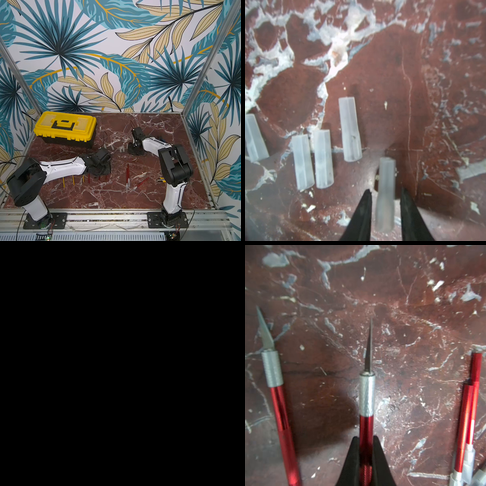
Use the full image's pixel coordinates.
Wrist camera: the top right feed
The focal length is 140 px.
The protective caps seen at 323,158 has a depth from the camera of 4in.
